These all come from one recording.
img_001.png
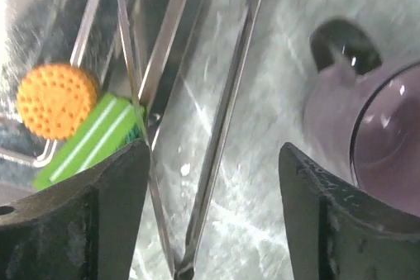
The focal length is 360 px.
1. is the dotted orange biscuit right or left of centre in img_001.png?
left
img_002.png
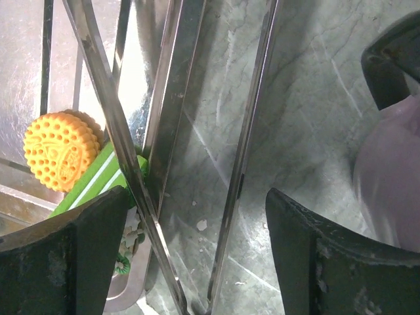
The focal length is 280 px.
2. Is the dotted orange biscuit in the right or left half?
left
